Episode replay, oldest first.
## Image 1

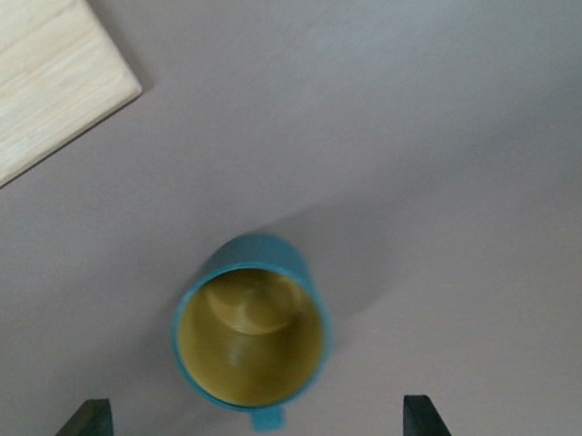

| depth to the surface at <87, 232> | 0.34 metres. |
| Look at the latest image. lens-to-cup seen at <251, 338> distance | 0.34 metres. |
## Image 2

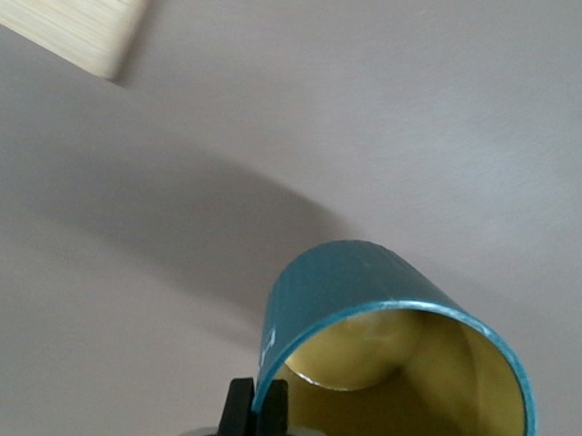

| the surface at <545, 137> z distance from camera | 0.28 metres. |
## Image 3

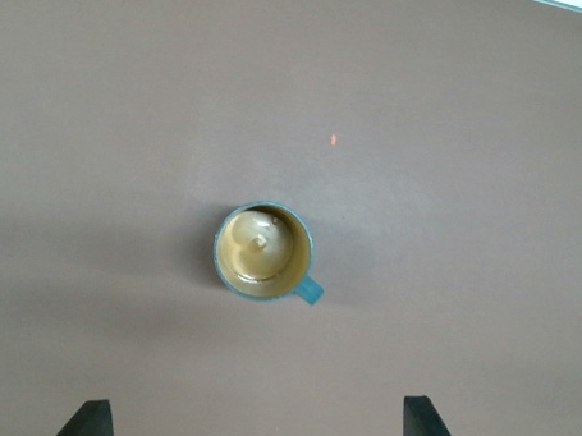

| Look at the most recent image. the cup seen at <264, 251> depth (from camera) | 0.49 metres. |
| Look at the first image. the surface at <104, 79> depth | 0.31 metres. |
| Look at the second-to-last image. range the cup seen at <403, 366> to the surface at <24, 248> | 0.23 metres. |
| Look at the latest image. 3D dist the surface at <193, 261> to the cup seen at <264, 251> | 0.07 metres. |
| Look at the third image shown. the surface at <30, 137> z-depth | 0.47 metres. |
